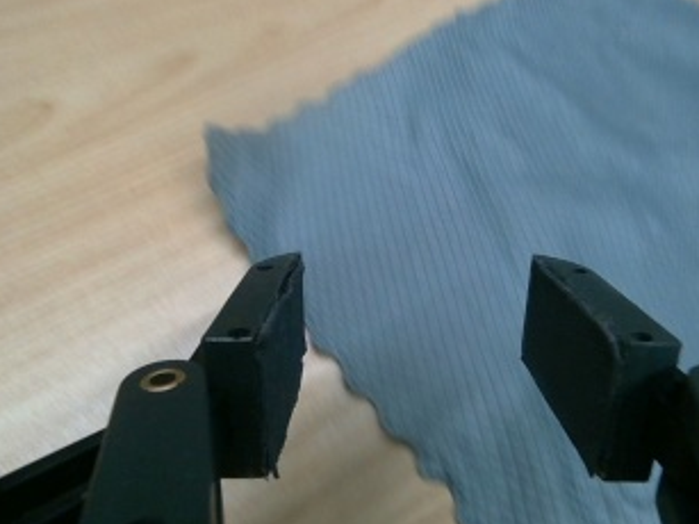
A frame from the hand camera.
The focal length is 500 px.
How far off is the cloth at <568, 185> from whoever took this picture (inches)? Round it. 6
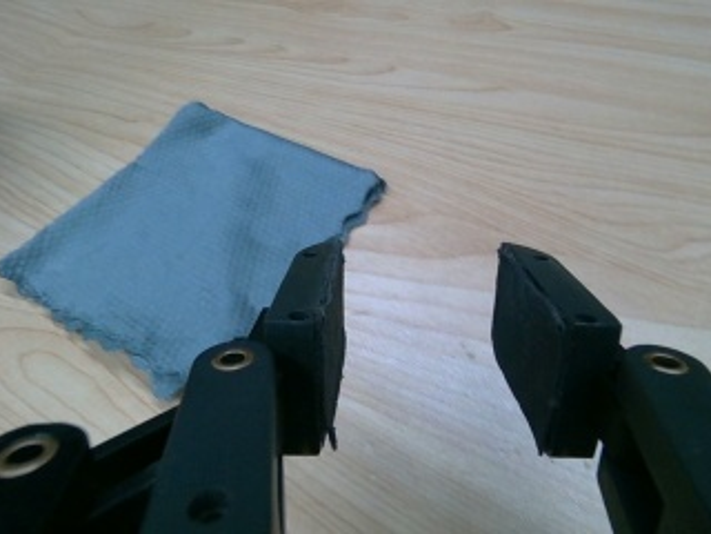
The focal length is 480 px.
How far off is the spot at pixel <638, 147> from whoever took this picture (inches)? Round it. 8
